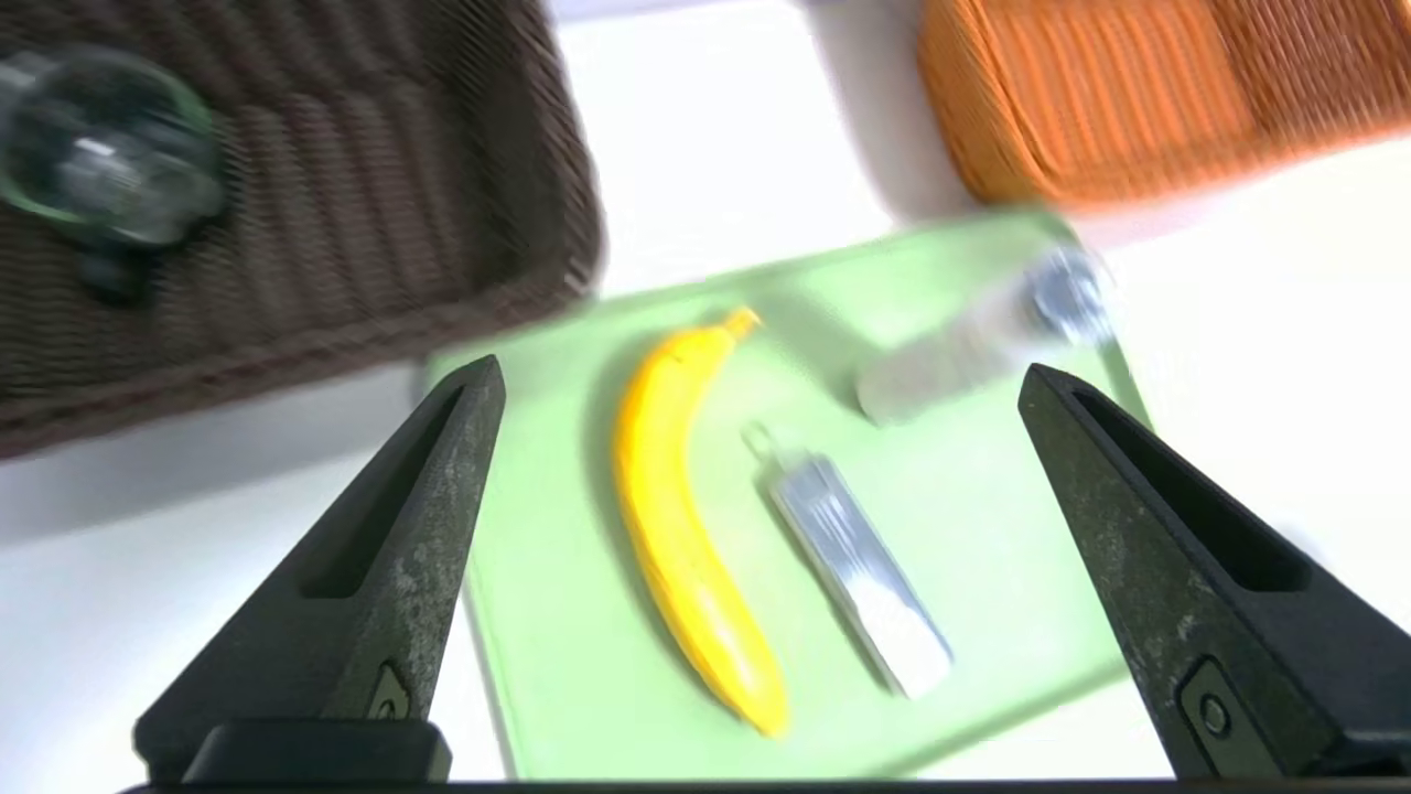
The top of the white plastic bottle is 157mm above the tabletop.
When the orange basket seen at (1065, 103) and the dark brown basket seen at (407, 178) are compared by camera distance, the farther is the orange basket.
